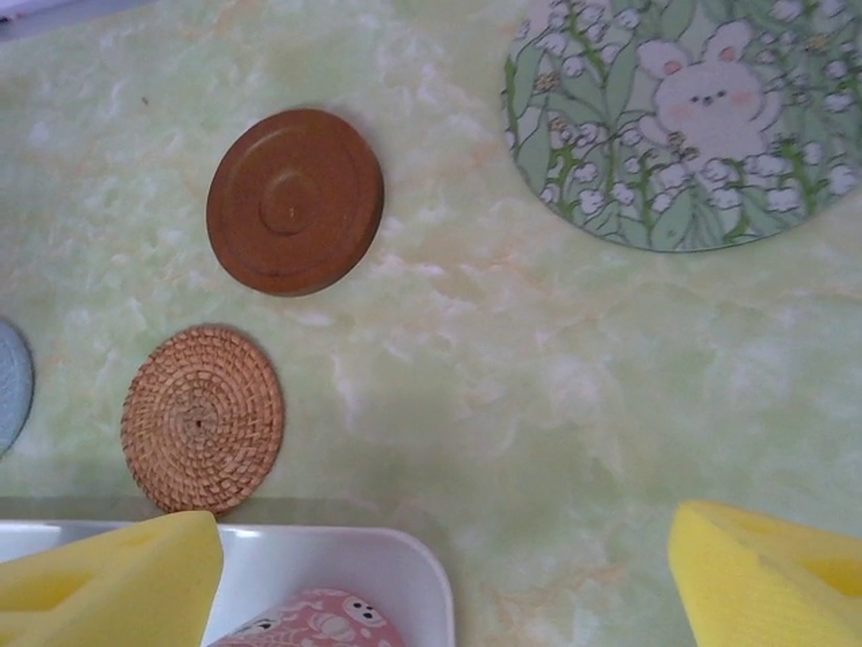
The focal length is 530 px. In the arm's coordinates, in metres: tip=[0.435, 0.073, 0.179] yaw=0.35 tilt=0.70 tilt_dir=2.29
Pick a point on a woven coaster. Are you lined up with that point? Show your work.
Woven coaster: pixel (202, 418)
Going straight down, the gripper lands at: (545, 469)
Gap right in the image: about -0.189 m
Gap up in the image: about 0.027 m
Image right, in the arm's axes = (cos(yaw), sin(yaw)) = (cos(0.35), sin(0.35)) = (0.939, 0.343)
Image up, in the arm's axes = (-sin(yaw), cos(yaw)) = (-0.343, 0.939)
Move = gap right * image right + gap up * image up = -0.189 * (0.939, 0.343) + 0.027 * (-0.343, 0.939) = (-0.187, -0.039) m
New position = tip + move = (0.435, 0.073) + (-0.187, -0.039) = (0.248, 0.034) m
Length of the move = sqrt((-0.187)^2 + (-0.039)^2) = 0.191 m
Lined up (within 0.02 m)? 0.191 >= 0.02, so no
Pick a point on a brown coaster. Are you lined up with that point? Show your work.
Brown coaster: pixel (296, 202)
Going straight down, the gripper lands at: (545, 469)
Gap right in the image: about -0.128 m
Gap up in the image: about 0.147 m
Image right, in the arm's axes = (cos(yaw), sin(yaw)) = (cos(0.35), sin(0.35)) = (0.939, 0.343)
Image up, in the arm's axes = (-sin(yaw), cos(yaw)) = (-0.343, 0.939)
Move = gap right * image right + gap up * image up = -0.128 * (0.939, 0.343) + 0.147 * (-0.343, 0.939) = (-0.171, 0.094) m
New position = tip + move = (0.435, 0.073) + (-0.171, 0.094) = (0.264, 0.167) m
Length of the move = sqrt((-0.171)^2 + 0.094^2) = 0.195 m
Lined up (within 0.02 m)? 0.195 >= 0.02, so no
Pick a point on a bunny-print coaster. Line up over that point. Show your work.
Bunny-print coaster: pixel (680, 116)
Going straight down, the gripper lands at: (545, 469)
Gap right in the image: about 0.076 m
Gap up in the image: about 0.164 m
Image right, in the arm's axes = (cos(yaw), sin(yaw)) = (cos(0.35), sin(0.35)) = (0.939, 0.343)
Image up, in the arm's axes = (-sin(yaw), cos(yaw)) = (-0.343, 0.939)
Move = gap right * image right + gap up * image up = 0.076 * (0.939, 0.343) + 0.164 * (-0.343, 0.939) = (0.015, 0.180) m
New position = tip + move = (0.435, 0.073) + (0.015, 0.180) = (0.450, 0.253) m
Length of the move = sqrt(0.015^2 + 0.180^2) = 0.181 m
Lined up before the move (within 0.02 m)? 0.181 >= 0.02, so no
